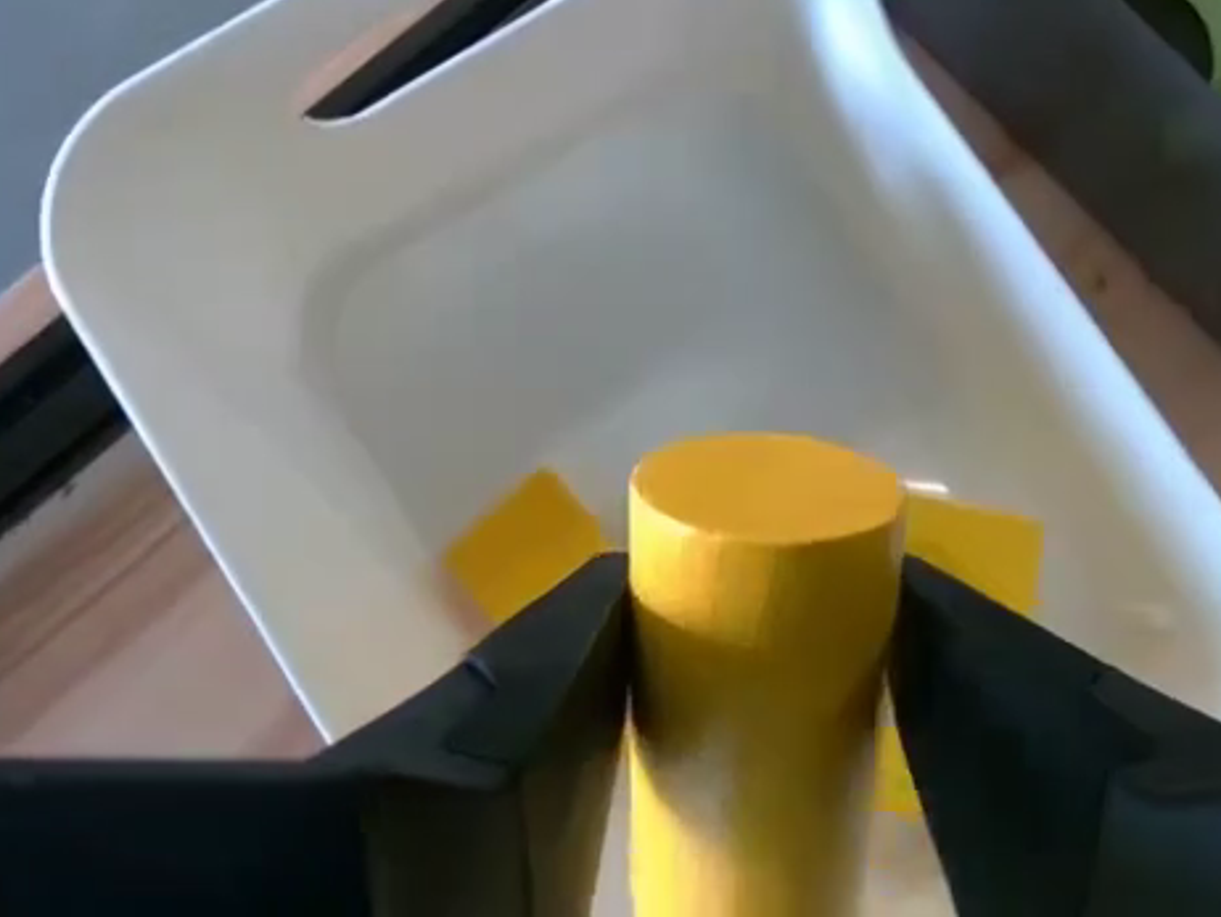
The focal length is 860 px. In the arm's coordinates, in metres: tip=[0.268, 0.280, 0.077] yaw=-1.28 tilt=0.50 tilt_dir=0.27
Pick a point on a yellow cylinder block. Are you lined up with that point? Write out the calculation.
Yellow cylinder block: at (765, 587)
Where the gripper would land: (770, 598)
Error right in the picture ~ -0.004 m
Error up in the picture ~ 0.002 m
Picture right, in the arm's axes = (cos(yaw), sin(yaw)) = (cos(-1.28), sin(-1.28)) = (0.287, -0.958)
Picture up, in the arm's axes = (-sin(yaw), cos(yaw)) = (0.958, 0.287)
Move = error right * picture right + error up * picture up = -0.004 * (0.287, -0.958) + 0.002 * (0.958, 0.287) = (0.001, 0.004) m
New position = tip + move = (0.268, 0.280) + (0.001, 0.004) = (0.269, 0.284) m
Distance to move = sqrt(0.001**2 + 0.004**2) = 0.004 m
Lined up (within 0.02 m)? 0.004 < 0.02, so yes
